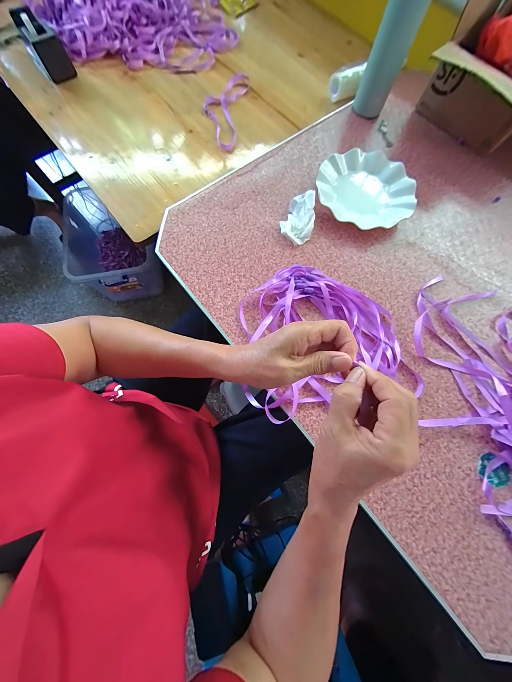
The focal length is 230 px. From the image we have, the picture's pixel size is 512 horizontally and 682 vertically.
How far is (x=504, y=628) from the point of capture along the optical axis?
28.9cm

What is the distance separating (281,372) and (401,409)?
0.332 ft

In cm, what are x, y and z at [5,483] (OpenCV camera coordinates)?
(-16.0, 9.1, 15.0)

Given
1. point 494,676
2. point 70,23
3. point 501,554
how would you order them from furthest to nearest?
point 494,676 > point 70,23 > point 501,554

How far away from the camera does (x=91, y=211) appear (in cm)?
117.6

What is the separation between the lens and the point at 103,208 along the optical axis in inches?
45.60

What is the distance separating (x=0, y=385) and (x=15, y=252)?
1528 mm

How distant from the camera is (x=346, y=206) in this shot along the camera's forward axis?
0.445 metres

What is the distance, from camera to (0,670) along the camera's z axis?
4.18 inches

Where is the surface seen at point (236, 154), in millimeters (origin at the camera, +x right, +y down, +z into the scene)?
(-49, -478, 599)

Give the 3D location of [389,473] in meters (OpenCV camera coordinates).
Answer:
(0.100, 0.100, 0.177)

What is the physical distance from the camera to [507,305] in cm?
40.9

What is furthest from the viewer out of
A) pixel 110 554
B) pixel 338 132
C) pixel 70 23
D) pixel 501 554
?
pixel 70 23

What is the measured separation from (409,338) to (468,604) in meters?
0.349

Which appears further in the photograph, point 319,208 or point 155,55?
point 155,55

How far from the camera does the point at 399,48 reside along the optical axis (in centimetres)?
42.7

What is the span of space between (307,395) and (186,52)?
890 millimetres

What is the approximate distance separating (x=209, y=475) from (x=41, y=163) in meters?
1.446

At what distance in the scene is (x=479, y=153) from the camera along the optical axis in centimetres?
49.7

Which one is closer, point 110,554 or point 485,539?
point 110,554

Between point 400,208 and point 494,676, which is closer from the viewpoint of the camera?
point 400,208

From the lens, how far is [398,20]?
396 mm

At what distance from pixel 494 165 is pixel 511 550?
694mm
